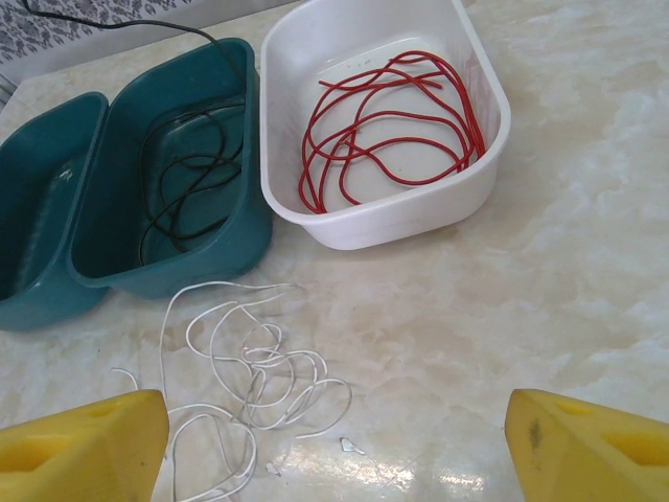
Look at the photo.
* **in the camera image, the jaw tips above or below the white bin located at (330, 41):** below
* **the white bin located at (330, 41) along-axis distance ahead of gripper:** 375 mm
